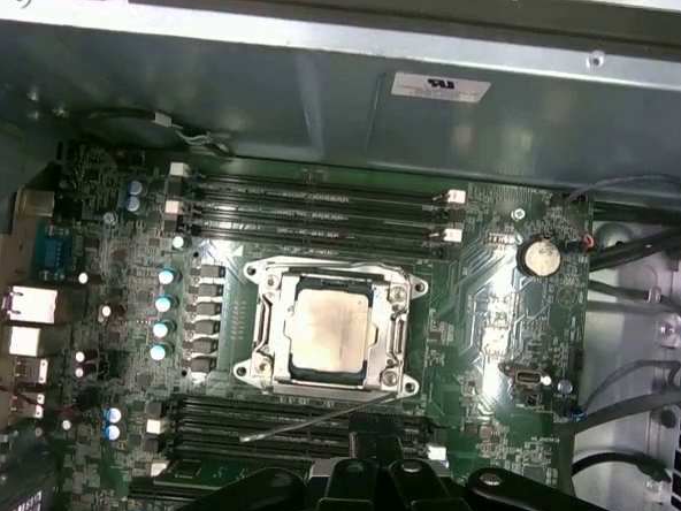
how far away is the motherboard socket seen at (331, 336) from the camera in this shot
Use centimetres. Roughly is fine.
Its depth is about 25cm.

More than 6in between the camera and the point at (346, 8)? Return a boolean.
False

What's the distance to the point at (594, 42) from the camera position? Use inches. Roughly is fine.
Close to 4in.

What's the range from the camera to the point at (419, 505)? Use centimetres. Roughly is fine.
9cm.

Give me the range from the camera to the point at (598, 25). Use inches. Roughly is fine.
I'd estimate 4in.

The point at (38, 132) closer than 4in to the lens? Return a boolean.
False

